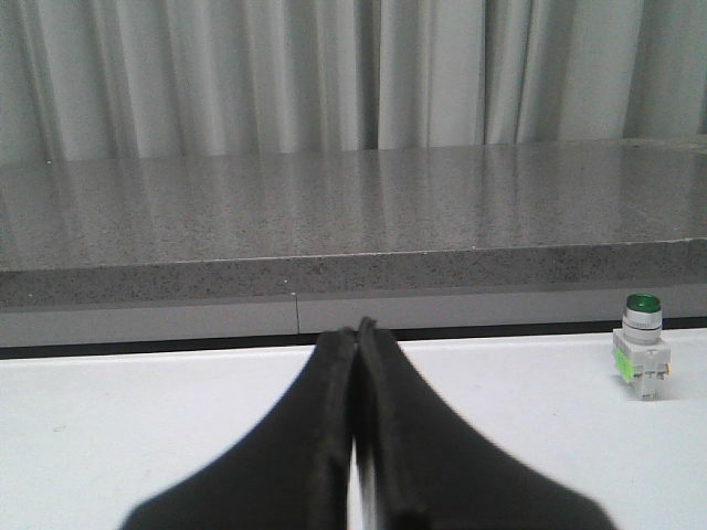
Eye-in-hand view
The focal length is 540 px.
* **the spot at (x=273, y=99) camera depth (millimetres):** 1129
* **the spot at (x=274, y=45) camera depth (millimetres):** 1075
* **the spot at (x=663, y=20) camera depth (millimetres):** 1118
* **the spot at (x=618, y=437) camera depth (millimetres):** 397
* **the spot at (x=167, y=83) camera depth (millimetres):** 1107
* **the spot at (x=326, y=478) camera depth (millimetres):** 68
